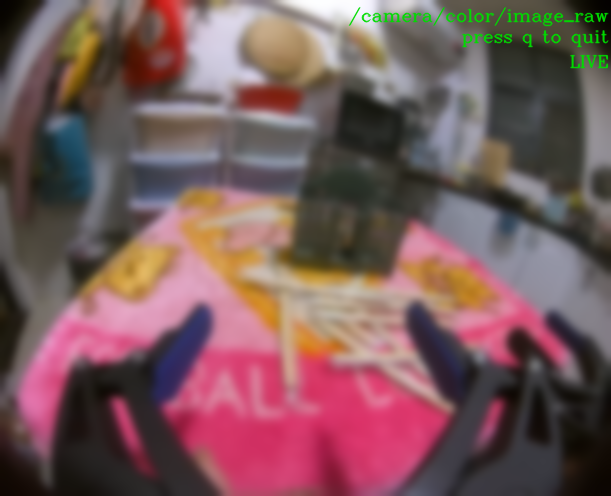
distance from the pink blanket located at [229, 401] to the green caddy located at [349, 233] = 0.281 m.
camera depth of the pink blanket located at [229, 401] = 0.144 m.
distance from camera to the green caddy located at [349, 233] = 0.355 m.
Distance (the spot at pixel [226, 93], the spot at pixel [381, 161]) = 0.811 m.
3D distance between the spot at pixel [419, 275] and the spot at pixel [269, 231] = 0.310 m.
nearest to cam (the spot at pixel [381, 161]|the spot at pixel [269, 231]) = The spot at pixel [269, 231].
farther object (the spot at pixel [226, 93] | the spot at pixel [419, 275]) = The spot at pixel [226, 93].
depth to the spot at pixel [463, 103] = 1.540 m.
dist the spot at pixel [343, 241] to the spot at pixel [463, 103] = 2.260 m.
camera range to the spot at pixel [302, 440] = 0.122 m.
